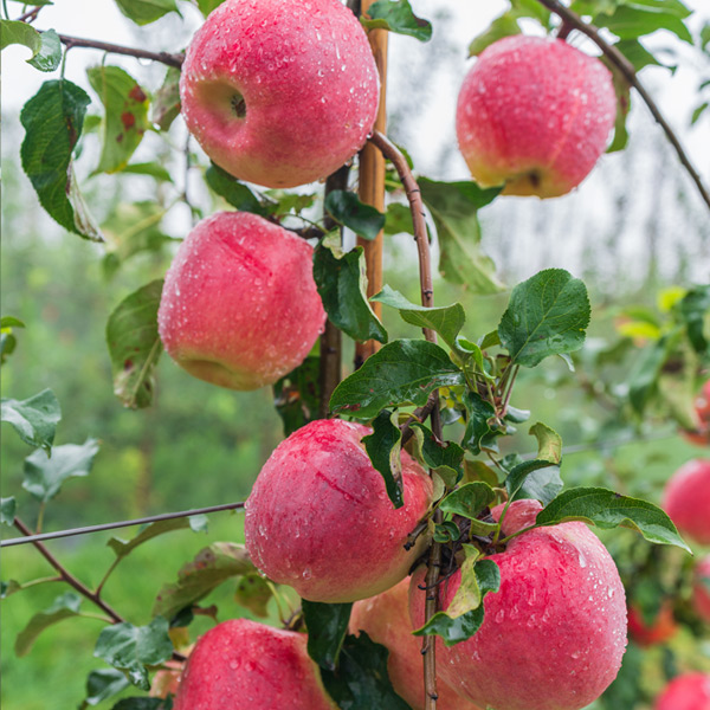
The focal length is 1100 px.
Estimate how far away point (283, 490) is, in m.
0.452
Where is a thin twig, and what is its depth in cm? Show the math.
Pixel: (122, 50)
Endpoints: (59, 38), (182, 60)
Size in the image = √((182 − 59)² + (60 − 38)²) = 125 px
Real size ≈ 6.0 cm
Distance = focal length × real size ÷ size in the image = 1100 × 6.0 ÷ 125 = 52.8 cm
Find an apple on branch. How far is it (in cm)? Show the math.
Pixel: (240, 302)
Endpoints: (231, 387), (250, 214)
Size in the image = √((250 − 231)² + (387 − 214)²) = 174 px
Real size ≈ 8.4 cm
Distance = focal length × real size ÷ size in the image = 1100 × 8.4 ÷ 174 = 53.1 cm
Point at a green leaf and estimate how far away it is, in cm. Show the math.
Pixel: (56, 153)
Endpoints: (47, 82), (68, 230)
Size in the image = √((68 − 47)² + (230 − 82)²) = 149 px
Real size ≈ 6.8 cm
Distance = focal length × real size ÷ size in the image = 1100 × 6.8 ÷ 149 = 50.2 cm
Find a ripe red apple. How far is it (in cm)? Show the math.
Pixel: (333, 516)
Endpoints: (266, 462), (404, 575)
Size in the image = √((404 − 266)² + (575 − 462)²) = 178 px
Real size ≈ 7.3 cm
Distance = focal length × real size ÷ size in the image = 1100 × 7.3 ÷ 178 = 45.1 cm
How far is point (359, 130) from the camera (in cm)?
49.1
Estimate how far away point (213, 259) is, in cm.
53.2
